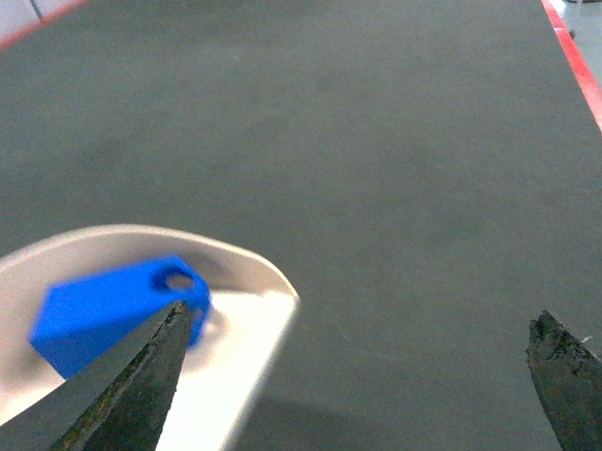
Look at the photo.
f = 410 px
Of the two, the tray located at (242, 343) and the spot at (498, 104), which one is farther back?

the spot at (498, 104)

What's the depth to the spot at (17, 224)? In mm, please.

546 millimeters

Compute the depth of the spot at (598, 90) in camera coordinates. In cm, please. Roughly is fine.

68 centimeters

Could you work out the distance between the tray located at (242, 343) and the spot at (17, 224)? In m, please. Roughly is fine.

0.45 meters

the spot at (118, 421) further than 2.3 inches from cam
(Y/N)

Y

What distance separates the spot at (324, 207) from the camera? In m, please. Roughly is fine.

0.52 meters

